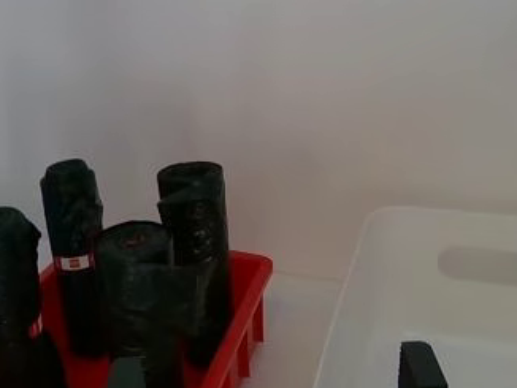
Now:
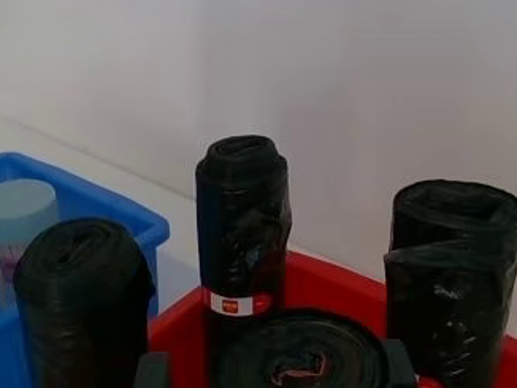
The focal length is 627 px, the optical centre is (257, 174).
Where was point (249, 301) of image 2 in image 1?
[86, 257]
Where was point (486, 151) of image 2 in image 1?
[214, 153]
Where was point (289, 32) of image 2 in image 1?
[74, 96]
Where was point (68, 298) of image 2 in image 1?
[0, 242]
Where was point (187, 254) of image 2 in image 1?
hidden
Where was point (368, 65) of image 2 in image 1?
[132, 111]
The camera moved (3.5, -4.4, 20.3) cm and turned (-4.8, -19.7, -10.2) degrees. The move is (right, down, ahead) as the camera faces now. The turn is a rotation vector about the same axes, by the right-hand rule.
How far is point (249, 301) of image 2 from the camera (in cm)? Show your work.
Same point in image 1: (86, 257)
Lens distortion: small
With the camera's turn undone = (86, 257) rotated by (4.8, 19.7, 10.2) degrees = (298, 190)
Disparity in y = 190 - 301 = -111 px
Pixels from centre = 190 - 174 = 16 px
Depth = (focal length * move down - pixels from centre * move ahead) / disparity = (627 * (-4.4) - 16 * 20.3) / (-111) = (-2758.8 - 324.8) / (-111) = -3083.6 / (-111) = 27.8 cm
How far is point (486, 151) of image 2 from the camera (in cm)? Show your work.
Same point in image 1: (214, 153)
Lens distortion: small
With the camera's turn undone = (214, 153) rotated by (4.8, 19.7, 10.2) degrees = (443, 110)
Disparity in x = 443 - 486 = -43 px
Pixels from centre = 443 - 257 = 186 px
Depth = (focal length * move right - pixels from centre * move ahead) / disparity = (627 * 3.5 - 186 * 20.3) / (-43) = (2194.5 - 3775.8) / (-43) = -1581.3 / (-43) = 36.8 cm
